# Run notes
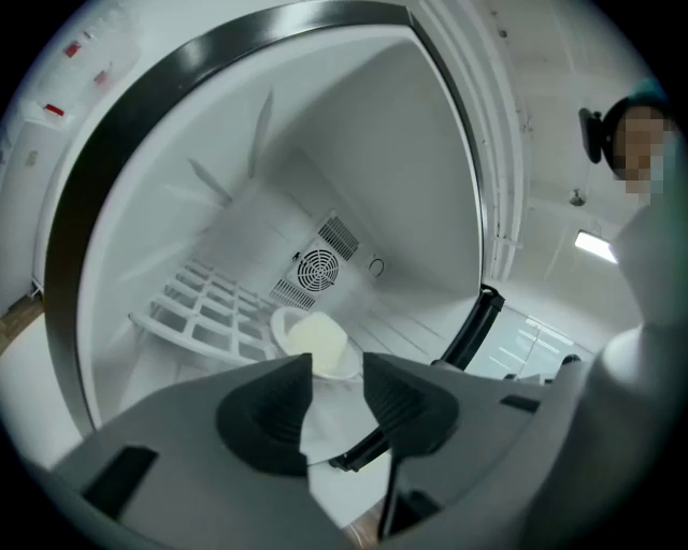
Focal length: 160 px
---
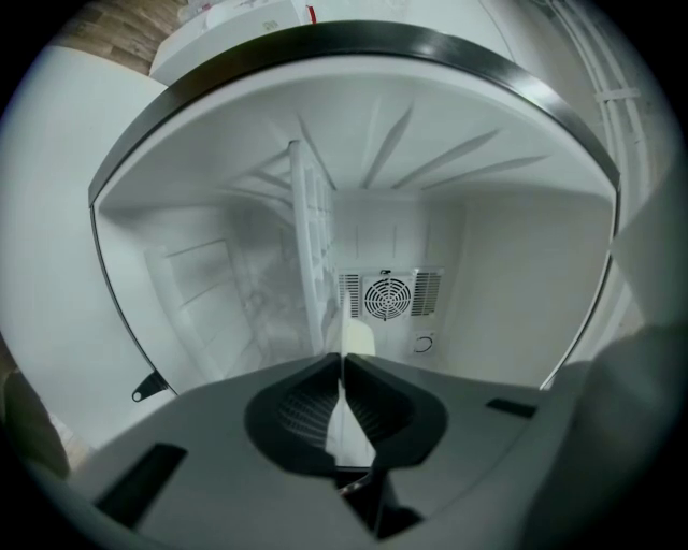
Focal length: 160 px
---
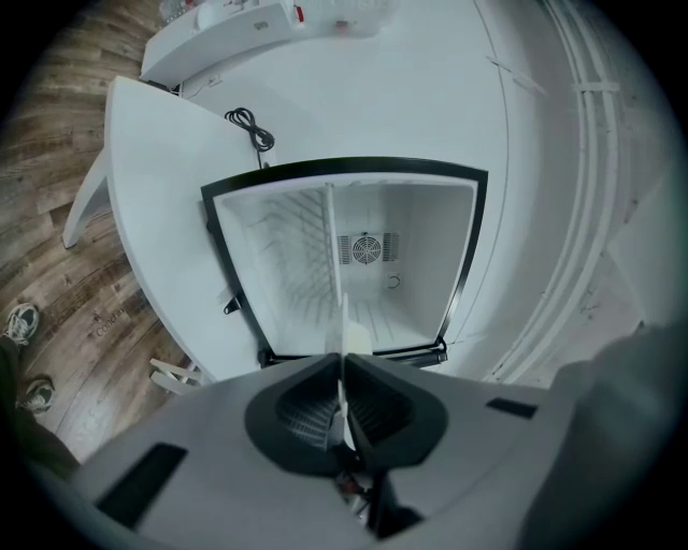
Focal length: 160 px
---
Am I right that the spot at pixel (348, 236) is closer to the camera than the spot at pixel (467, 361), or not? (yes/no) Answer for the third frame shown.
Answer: yes
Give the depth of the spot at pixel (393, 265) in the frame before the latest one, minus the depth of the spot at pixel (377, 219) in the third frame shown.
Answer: -6.5 inches
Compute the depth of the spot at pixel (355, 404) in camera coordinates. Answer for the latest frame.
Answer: 3.7 inches
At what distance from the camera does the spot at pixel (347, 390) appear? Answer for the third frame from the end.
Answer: 11.9 inches
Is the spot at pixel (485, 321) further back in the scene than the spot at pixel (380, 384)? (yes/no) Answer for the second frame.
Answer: yes
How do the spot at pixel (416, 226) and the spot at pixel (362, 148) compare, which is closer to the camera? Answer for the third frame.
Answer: the spot at pixel (416, 226)
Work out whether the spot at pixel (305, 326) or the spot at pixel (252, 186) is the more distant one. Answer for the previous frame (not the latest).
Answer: the spot at pixel (305, 326)
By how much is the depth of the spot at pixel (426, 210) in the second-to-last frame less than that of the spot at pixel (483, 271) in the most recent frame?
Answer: 33.3 inches
